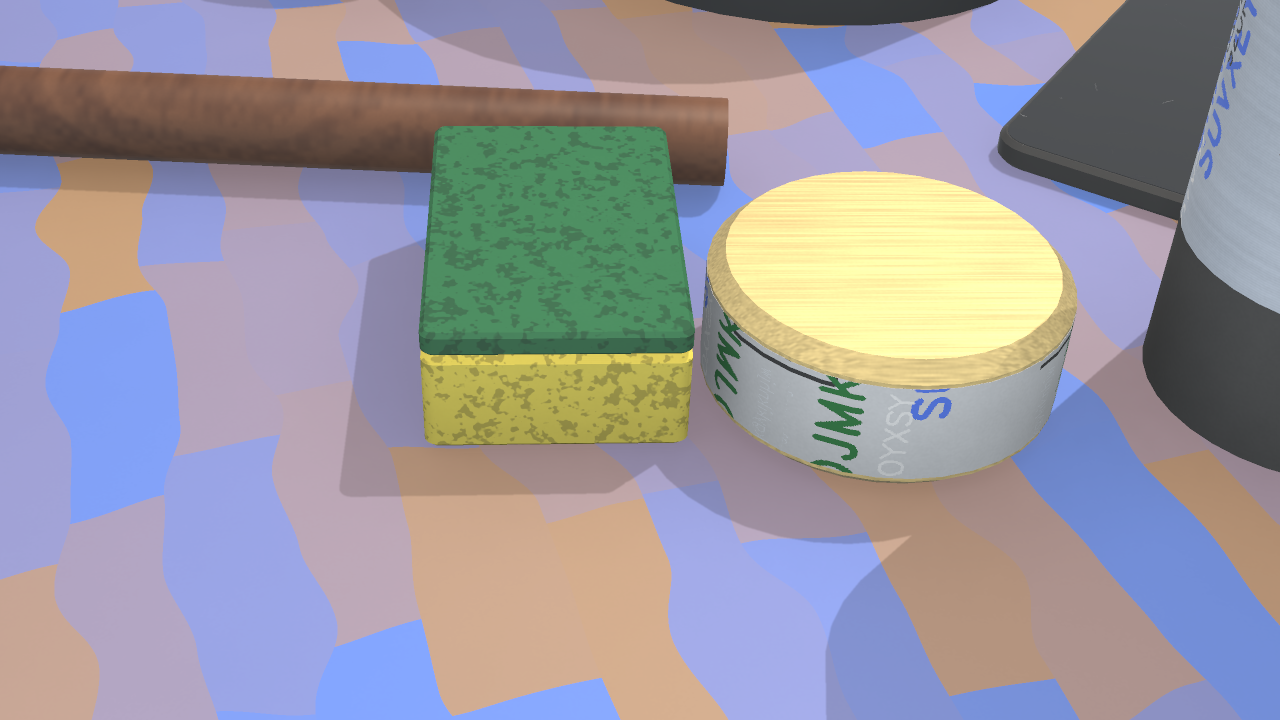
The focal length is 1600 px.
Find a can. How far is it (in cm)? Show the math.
Pixel: (885, 326)
Opposite edges: (704, 301), (1065, 353)
Size in the image = √((1065 - 704)² + (353 - 301)²) = 365 px
Physical size ≈ 8.1 cm
Depth = focal length × physical size / size in the image = 1600 × 8.1 / 365 = 35.5 cm
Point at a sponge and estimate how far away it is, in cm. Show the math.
Pixel: (554, 289)
Opposite edges: (422, 286), (688, 286)
Size in the image = 688 - 422 = 266 px
Physical size ≈ 5.9 cm
Depth = focal length × physical size / size in the image = 1600 × 5.9 / 266 = 35.5 cm
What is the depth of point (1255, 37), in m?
0.334
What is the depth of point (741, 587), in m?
0.331
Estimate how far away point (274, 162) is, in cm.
44.8
